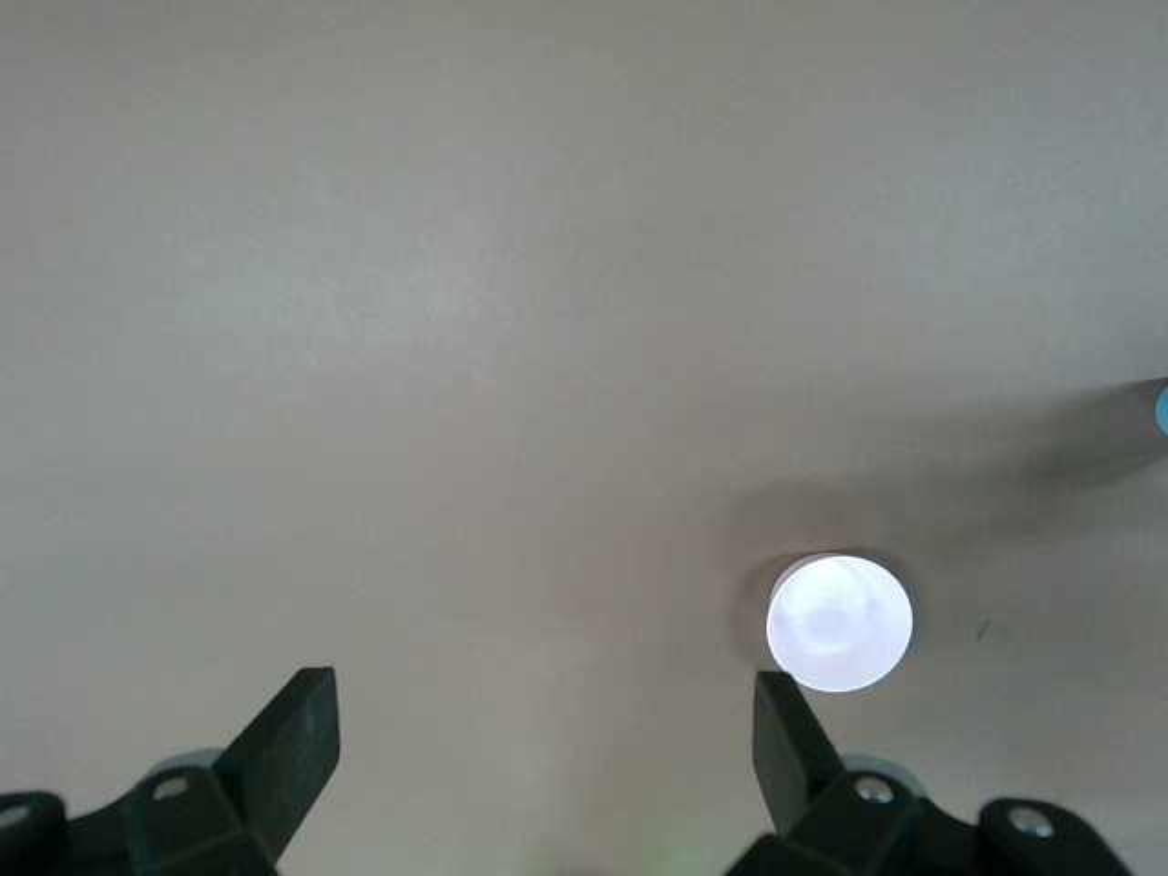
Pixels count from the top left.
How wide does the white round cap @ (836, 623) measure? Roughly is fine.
about 5 inches
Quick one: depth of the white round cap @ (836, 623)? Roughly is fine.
about 24 inches
